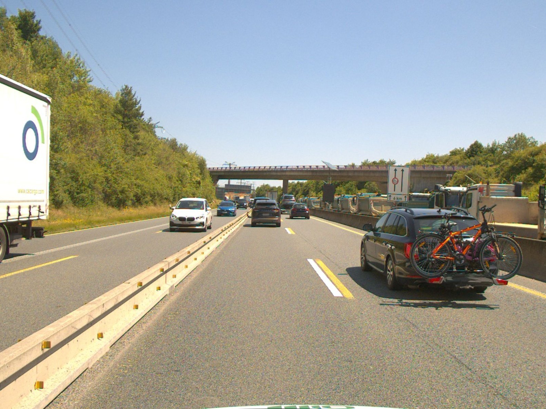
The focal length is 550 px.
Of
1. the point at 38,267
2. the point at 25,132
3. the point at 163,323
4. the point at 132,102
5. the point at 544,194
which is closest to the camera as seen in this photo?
the point at 163,323

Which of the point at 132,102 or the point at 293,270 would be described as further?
the point at 132,102

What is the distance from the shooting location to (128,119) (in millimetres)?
68339

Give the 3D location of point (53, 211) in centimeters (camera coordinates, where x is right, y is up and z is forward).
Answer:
(-604, -19, 1523)

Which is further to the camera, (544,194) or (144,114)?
(144,114)

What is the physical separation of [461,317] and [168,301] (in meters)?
4.24

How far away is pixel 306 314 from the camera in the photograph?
7.52 m

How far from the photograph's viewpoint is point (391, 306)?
8145 millimetres

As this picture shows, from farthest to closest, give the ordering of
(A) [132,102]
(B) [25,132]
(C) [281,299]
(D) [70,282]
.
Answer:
(A) [132,102] → (B) [25,132] → (D) [70,282] → (C) [281,299]

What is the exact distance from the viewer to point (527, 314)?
7.76 meters

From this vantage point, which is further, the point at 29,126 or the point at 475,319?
the point at 29,126

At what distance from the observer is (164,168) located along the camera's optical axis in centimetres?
7619

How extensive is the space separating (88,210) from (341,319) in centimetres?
3409

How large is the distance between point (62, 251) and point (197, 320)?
1035 cm

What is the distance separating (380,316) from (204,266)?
20.3 feet

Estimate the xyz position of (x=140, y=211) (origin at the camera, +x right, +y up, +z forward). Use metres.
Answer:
(-11.76, -0.60, 49.04)

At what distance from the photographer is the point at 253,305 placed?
323 inches

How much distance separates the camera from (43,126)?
47.3ft

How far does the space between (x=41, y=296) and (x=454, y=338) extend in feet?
20.2

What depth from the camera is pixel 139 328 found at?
6568 mm

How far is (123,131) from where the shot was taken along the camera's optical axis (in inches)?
2275

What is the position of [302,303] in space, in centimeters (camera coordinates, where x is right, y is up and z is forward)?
(44, -144, 836)

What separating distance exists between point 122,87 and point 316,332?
64.3 metres
